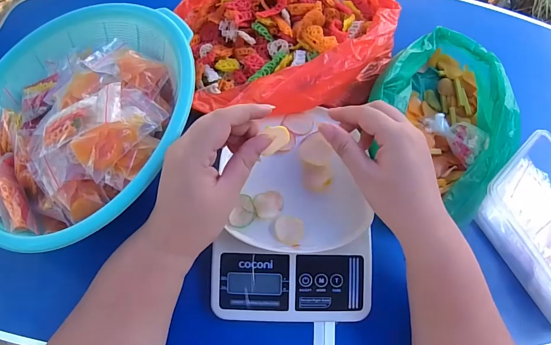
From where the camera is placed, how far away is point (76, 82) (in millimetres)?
368

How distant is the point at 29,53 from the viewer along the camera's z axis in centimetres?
39.0

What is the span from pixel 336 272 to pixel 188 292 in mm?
152

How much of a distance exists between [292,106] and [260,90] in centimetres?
3.8

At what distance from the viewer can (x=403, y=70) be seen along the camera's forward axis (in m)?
0.393

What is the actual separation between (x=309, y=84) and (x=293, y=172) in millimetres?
95

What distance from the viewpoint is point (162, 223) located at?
0.284 m

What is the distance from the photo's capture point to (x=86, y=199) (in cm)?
31.9

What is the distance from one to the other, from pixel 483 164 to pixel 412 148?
166 mm

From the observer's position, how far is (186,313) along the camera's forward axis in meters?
0.343

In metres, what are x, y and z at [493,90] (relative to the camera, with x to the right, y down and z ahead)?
(0.274, -0.111, 0.397)

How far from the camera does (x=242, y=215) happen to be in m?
0.349

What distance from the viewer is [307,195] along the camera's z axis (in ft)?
1.161

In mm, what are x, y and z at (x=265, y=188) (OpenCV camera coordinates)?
(-9, 15, 360)

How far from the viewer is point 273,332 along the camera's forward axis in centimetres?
33.8

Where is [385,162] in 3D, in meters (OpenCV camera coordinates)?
(0.088, -0.009, 0.283)

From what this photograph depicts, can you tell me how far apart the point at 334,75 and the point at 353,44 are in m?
0.044

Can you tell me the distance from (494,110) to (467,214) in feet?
0.443
